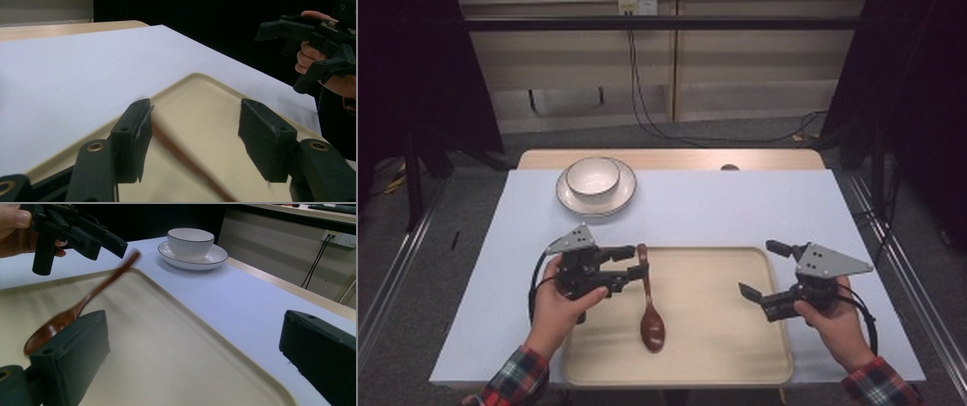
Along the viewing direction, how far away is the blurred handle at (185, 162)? The picture puts the blurred handle at (185, 162) at a depth of 7.8 inches.
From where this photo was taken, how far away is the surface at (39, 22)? The depth at the surface at (39, 22) is 53.0 inches.
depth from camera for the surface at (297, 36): Measured from the camera, the surface at (297, 36) is 10.7 inches away.
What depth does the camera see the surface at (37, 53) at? Seen from the camera, the surface at (37, 53) lies at a depth of 11.0 inches.
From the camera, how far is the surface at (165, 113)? The surface at (165, 113) lies at roughly 10.0 inches from the camera.
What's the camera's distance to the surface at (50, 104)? From where the picture was taken, the surface at (50, 104) is about 8.2 inches away.
